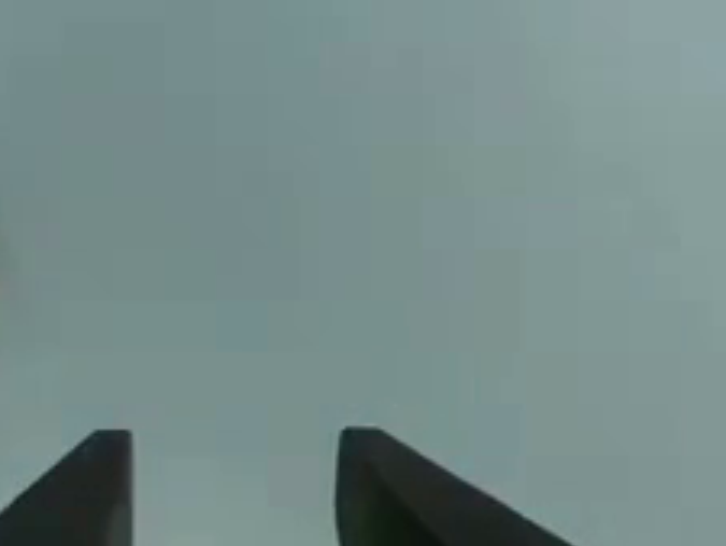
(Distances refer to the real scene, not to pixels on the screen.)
From pixel (x=637, y=8), how far is pixel (x=569, y=176)? Roughly is fine.
=> 4 cm
What is the distance between the camera and pixel (x=463, y=263)? Roughly is fine.
=> 22 cm
please estimate depth for pixel (x=179, y=82)
Roughly is fine.
=> 20 cm
Camera distance of pixel (x=569, y=176)? Roughly is fine.
=> 22 cm
Checking: how far is pixel (x=88, y=37) from pixel (x=179, y=82)? Roughly is fine.
=> 2 cm
need distance pixel (x=463, y=263) to pixel (x=366, y=395)
Roughly is fine.
=> 3 cm
How far does pixel (x=366, y=395) lie from the point of view of this shot? Roughly is fine.
=> 22 cm
